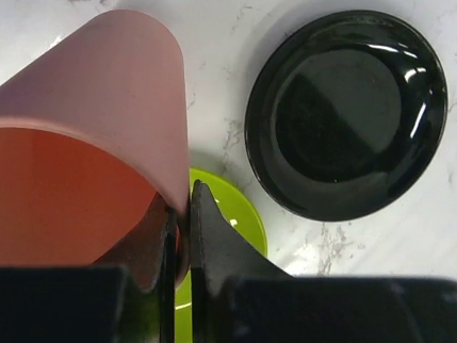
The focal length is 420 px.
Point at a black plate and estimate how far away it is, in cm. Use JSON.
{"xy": [346, 112], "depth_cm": 30.1}
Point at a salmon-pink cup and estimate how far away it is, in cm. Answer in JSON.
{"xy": [58, 163], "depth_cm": 18.1}
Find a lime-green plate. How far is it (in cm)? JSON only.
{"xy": [238, 209], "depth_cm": 29.7}
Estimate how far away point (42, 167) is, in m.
0.17
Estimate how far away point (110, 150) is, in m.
0.10
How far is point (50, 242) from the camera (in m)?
0.16
